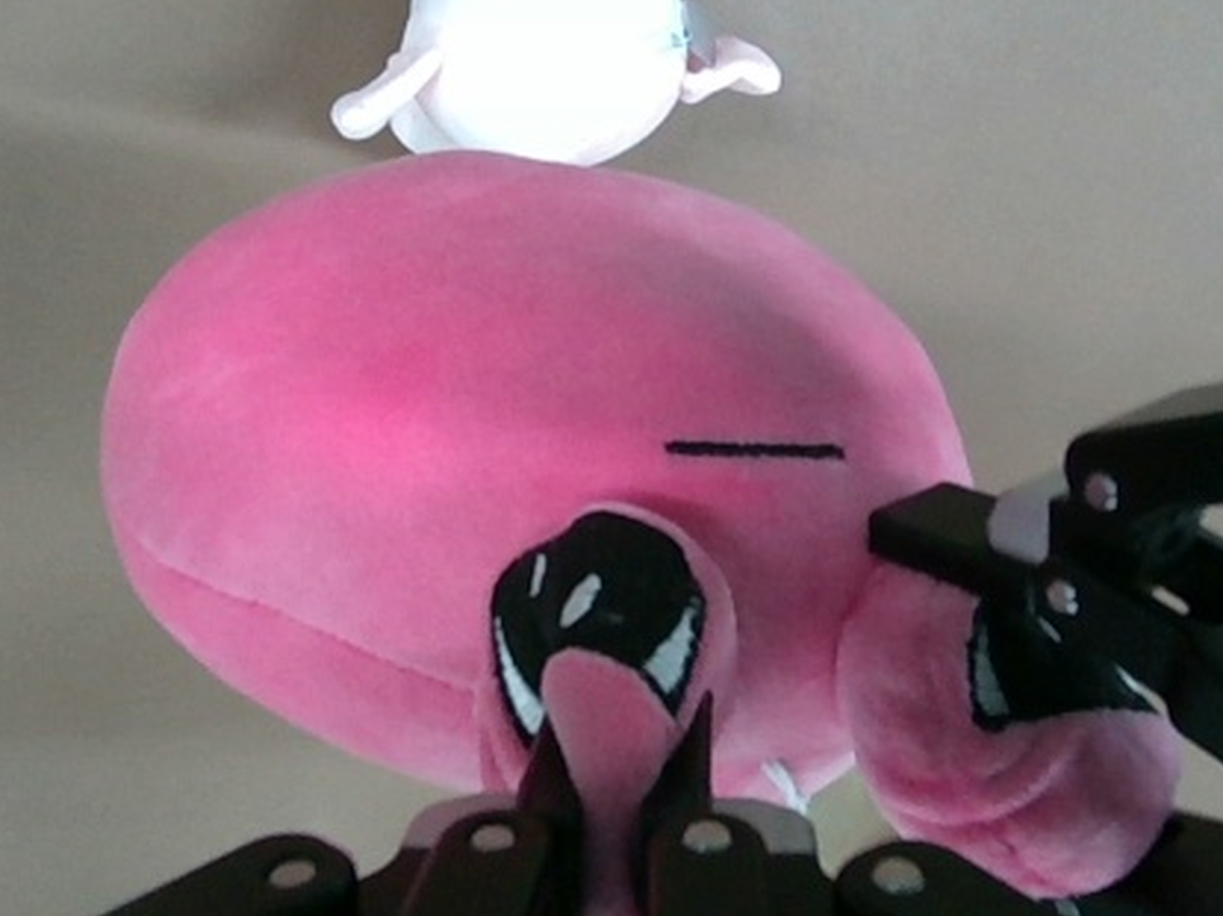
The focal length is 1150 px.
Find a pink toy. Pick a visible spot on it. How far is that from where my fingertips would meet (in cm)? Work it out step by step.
Where the fingertips would meet: at (627, 794), depth: about 16.4 cm
Pink toy: at (496, 446), depth: about 18.1 cm
Ahead = object depth - fingertip depth = 18.1 - 16.4 = 1.7 cm
Right of the fingertips: about -2.2 cm
Down from the fingertips: about -4.9 cm
Distance = sqrt(ahead^2 + right^2 + down^2) = sqrt(1.7^2 + (-2.2)^2 + (-4.9)^2) = 5.6 cm
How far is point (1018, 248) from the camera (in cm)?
67.8
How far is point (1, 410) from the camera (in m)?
0.506
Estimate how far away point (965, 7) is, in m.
0.616
